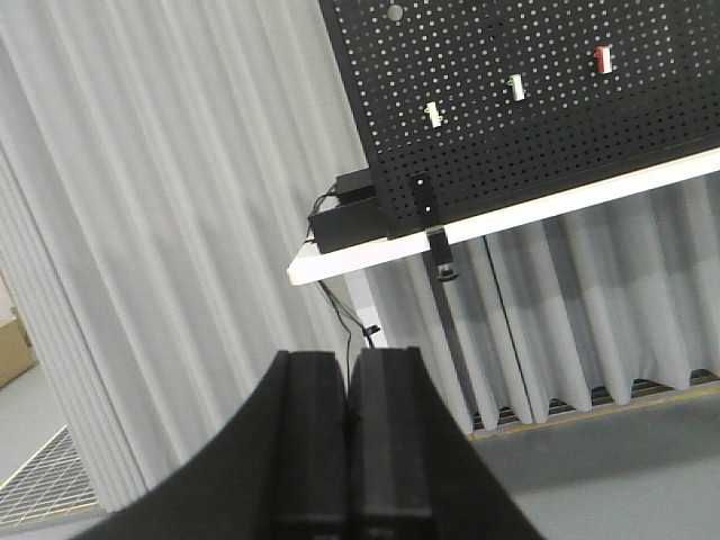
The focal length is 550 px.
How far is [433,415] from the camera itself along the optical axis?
0.093m

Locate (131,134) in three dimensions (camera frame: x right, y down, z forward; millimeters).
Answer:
(-654, -336, 1692)

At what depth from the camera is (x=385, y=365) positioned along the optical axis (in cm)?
10.6

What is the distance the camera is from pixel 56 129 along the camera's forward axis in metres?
1.680

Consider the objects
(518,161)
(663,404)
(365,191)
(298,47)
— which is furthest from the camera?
(663,404)

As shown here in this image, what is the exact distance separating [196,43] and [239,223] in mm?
523

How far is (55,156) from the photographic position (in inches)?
66.33

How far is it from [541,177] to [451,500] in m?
0.865

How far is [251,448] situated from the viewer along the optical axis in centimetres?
8.3

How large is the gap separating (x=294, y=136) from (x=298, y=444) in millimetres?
1607

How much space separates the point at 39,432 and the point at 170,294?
1706 mm

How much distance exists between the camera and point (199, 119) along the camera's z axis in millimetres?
1631

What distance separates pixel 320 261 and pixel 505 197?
32.0 cm

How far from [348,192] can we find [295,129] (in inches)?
29.86

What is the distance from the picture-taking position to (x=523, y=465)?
158.4 centimetres

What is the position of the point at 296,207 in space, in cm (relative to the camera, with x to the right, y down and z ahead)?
(-15.1, -11.2, 164.8)

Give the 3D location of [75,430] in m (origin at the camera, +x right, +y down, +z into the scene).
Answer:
(-0.902, 0.615, 1.867)

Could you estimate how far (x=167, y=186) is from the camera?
1690 mm

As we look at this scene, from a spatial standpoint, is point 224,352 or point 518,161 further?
point 224,352

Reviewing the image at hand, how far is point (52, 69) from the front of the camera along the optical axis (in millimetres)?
1682

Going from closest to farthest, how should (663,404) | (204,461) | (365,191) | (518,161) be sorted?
1. (204,461)
2. (518,161)
3. (365,191)
4. (663,404)

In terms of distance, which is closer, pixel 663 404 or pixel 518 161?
pixel 518 161
